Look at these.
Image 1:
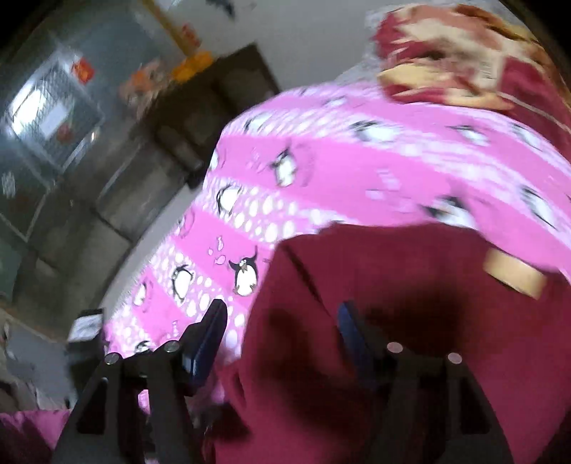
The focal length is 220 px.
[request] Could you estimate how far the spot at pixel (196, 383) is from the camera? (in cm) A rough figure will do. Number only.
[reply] 7
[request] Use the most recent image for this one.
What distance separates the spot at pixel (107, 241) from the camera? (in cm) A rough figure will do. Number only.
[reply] 167
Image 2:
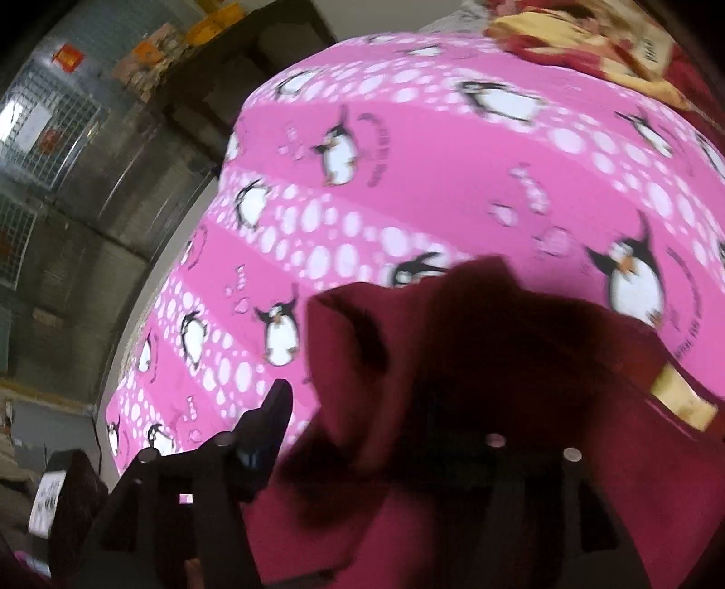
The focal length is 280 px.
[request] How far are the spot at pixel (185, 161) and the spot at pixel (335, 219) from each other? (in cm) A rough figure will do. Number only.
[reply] 217
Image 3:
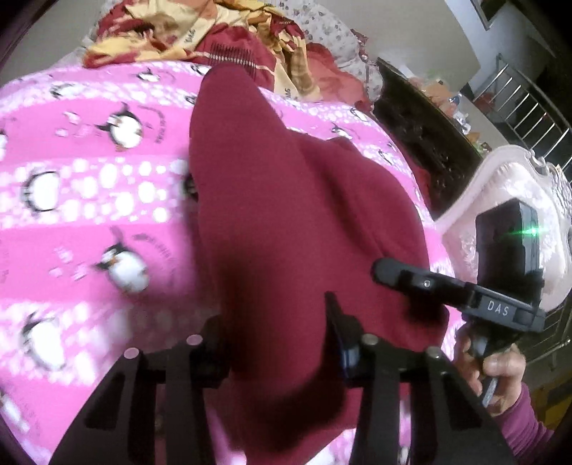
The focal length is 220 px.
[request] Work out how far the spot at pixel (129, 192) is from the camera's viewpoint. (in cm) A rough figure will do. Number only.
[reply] 16
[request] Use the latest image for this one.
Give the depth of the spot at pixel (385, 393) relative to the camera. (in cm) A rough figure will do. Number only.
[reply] 5
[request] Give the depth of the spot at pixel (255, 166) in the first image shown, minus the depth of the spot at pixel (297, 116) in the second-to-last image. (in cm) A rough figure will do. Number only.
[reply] 10
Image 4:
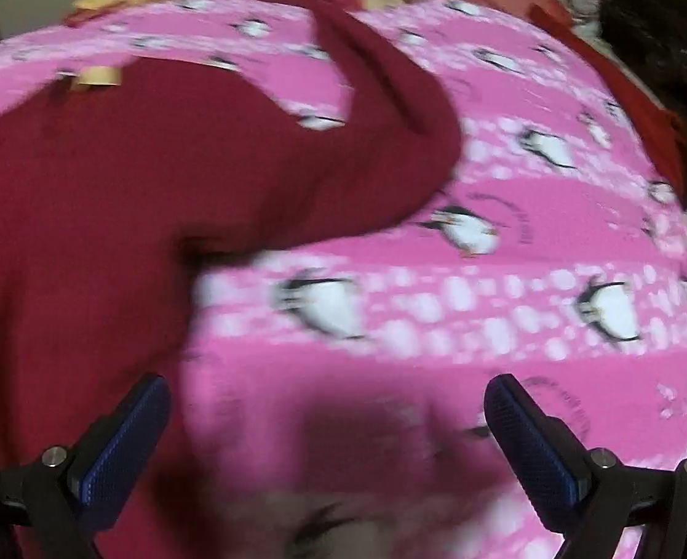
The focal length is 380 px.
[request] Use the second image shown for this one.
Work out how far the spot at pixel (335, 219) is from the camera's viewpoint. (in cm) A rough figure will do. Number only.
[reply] 18
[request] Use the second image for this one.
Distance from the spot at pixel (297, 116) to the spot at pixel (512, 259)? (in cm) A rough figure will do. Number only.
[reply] 20
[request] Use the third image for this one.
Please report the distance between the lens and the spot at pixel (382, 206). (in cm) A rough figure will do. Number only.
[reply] 17
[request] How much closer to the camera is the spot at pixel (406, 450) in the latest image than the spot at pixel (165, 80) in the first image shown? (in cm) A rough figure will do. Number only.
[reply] 114
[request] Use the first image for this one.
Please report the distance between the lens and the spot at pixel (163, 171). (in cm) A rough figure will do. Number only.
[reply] 190
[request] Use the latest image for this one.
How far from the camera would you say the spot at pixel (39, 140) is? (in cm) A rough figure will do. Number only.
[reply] 26
